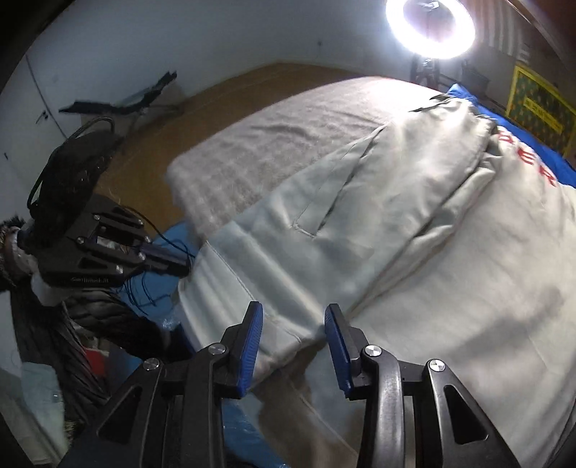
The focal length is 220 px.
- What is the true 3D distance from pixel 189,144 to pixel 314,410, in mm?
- 1280 millimeters
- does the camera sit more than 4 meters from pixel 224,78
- no
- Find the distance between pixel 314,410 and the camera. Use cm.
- 10.9 centimeters
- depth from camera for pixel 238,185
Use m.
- 0.256 meters
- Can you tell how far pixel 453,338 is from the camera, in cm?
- 10.5 centimeters
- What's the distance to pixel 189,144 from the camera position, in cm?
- 103.8 centimeters
